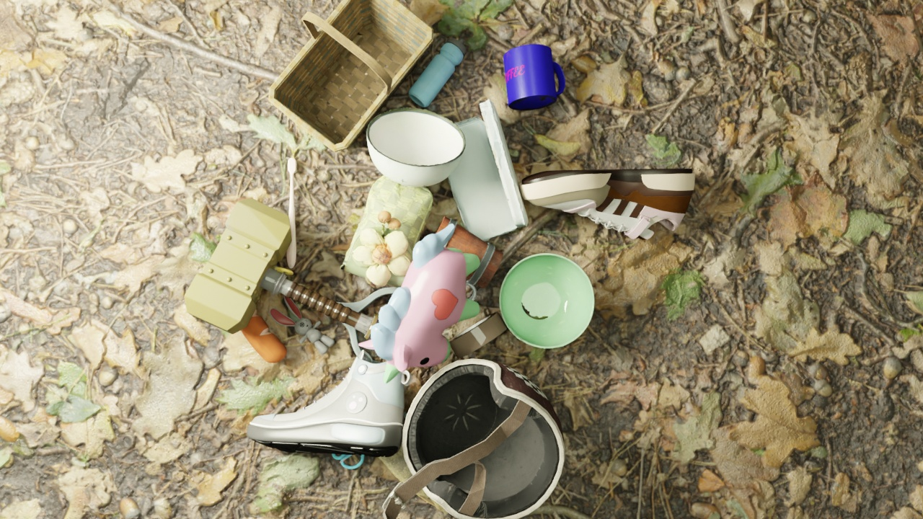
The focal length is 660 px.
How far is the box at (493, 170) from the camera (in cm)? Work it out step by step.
Edges: (480, 103), (517, 229)
Real size ≈ 21.1 cm
Size in pixels = sqrt((517 - 480)^2 + (229 - 103)^2) = 131 px
Depth = focal length * real size / size in pixels = 660 * 21.1 / 131 = 106.3 cm
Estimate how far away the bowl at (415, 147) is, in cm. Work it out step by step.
Edges: (367, 147), (464, 147)
Real size ≈ 15.3 cm
Size in pixels = 464 - 367 = 97 px
Depth = focal length * real size / size in pixels = 660 * 15.3 / 97 = 104.1 cm
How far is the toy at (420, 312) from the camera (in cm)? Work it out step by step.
Edges: (460, 250), (386, 382)
Real size ≈ 22.2 cm
Size in pixels = sqrt((460 - 386)^2 + (382 - 250)^2) = 151 px
Depth = focal length * real size / size in pixels = 660 * 22.2 / 151 = 97.0 cm
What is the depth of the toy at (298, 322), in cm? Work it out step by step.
Edges: (271, 308), (323, 354)
Real size ≈ 11.2 cm
Size in pixels = sqrt((323 - 271)^2 + (354 - 308)^2) = 69 px
Depth = focal length * real size / size in pixels = 660 * 11.2 / 69 = 107.1 cm
